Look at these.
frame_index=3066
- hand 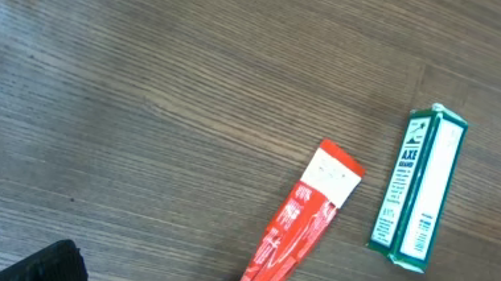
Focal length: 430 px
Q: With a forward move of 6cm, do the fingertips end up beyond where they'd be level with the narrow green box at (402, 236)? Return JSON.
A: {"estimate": false}
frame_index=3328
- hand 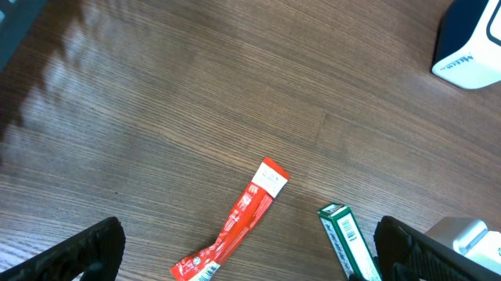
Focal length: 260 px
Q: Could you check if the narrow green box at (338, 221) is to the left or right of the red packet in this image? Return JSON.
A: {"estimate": "right"}
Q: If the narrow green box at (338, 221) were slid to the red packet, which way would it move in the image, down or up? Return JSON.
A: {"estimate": "down"}
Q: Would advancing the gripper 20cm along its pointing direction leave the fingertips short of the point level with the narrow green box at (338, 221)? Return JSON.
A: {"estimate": false}
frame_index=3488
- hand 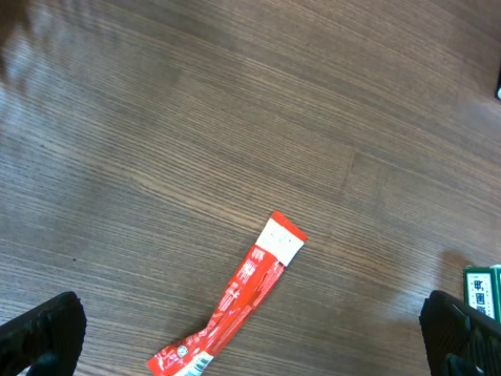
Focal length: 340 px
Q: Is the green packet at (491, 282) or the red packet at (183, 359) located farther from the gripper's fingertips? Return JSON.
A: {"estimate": "green packet"}
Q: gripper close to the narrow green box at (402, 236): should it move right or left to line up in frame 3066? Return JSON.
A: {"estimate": "right"}
